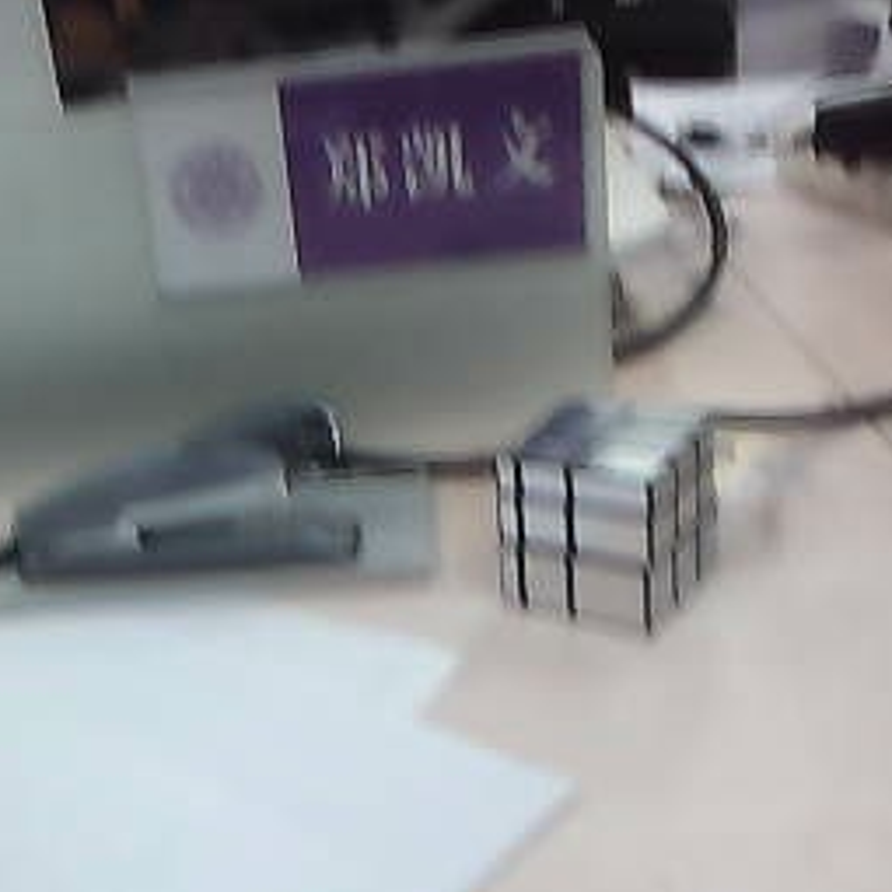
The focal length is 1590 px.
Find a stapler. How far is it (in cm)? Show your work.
Position in the image: (257, 491)
Opposite edges: (49, 496), (423, 485)
Apparent size = sqrt((423 - 49)**2 + (496 - 485)**2) = 374 px
Physical size ~ 15.7 cm
Distance from the camera = focal length * physical size / apparent size = 1590 * 15.7 / 374 = 66.7 cm
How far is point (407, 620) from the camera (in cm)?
57.4
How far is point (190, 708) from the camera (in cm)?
54.0
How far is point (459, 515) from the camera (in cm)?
64.7
